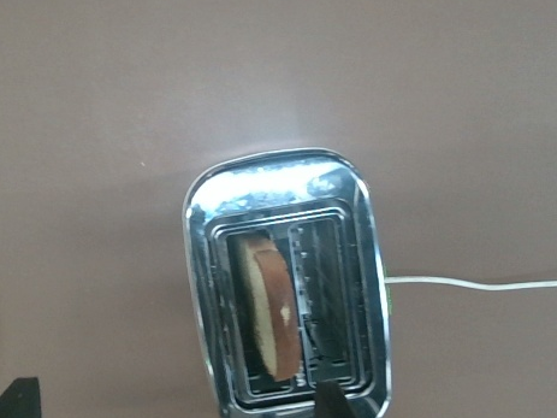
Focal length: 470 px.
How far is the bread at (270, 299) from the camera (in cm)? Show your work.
Physical size ≈ 11.2 cm
Edge pixels: (257, 235), (287, 378)
Apparent size = √((287 - 257)² + (378 - 235)²) = 146 px
Depth = focal length × physical size / apparent size = 470 × 11.2 / 146 = 36.1 cm
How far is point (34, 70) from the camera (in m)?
0.54
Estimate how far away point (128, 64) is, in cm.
53.8
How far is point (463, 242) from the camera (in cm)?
55.5
